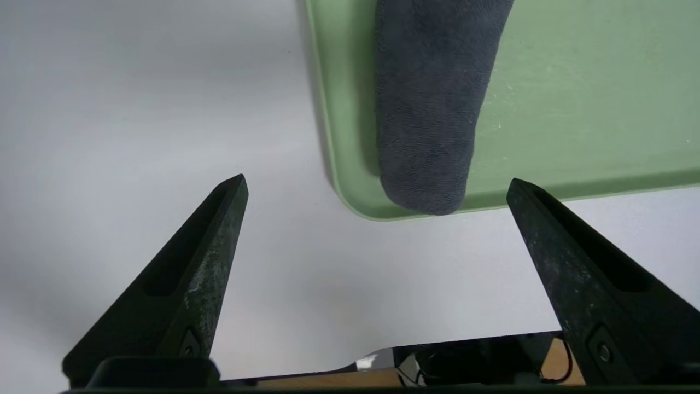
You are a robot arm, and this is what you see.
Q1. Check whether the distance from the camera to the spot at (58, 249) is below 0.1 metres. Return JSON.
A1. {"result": false}

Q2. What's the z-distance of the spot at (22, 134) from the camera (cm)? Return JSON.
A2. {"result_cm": 23.4}

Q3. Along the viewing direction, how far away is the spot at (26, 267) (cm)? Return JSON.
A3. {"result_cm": 27.8}

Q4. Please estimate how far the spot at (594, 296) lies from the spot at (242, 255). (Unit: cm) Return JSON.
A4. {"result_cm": 24.3}

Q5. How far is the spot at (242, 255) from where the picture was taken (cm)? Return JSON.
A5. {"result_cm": 27.6}

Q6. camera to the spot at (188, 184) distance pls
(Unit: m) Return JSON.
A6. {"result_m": 0.250}

